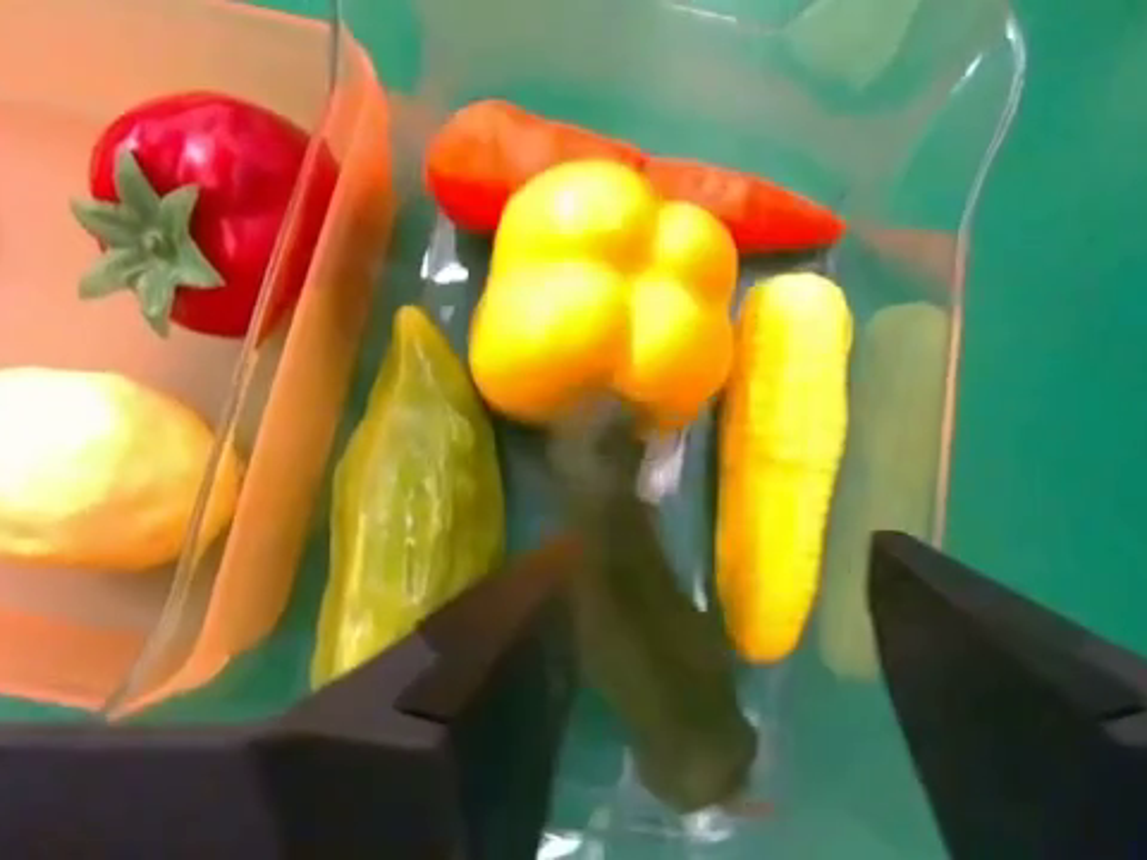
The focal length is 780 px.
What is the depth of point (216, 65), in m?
0.226
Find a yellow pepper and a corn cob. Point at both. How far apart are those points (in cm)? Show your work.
Yellow pepper: at (600, 287), depth: about 18.6 cm
Corn cob: at (780, 455), depth: about 23.2 cm
Difference in the image plane: about 6.5 cm
Depth difference = 23.2 - 18.6 = 4.6 cm
Distance = sqrt(difference in the image plane^2 + depth difference^2) = sqrt(6.5^2 + 4.6^2) = 8.0 cm
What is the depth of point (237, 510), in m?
0.196
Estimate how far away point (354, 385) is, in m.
0.254
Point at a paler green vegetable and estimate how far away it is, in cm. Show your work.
Location: (414, 500)
Opposite edges: (334, 493), (502, 512)
Apparent size = sqrt((502 - 334)^2 + (512 - 493)^2) = 169 px
True size: about 4.6 cm
Distance from the camera = focal length * true size / apparent size = 780 * 4.6 / 169 = 21.2 cm
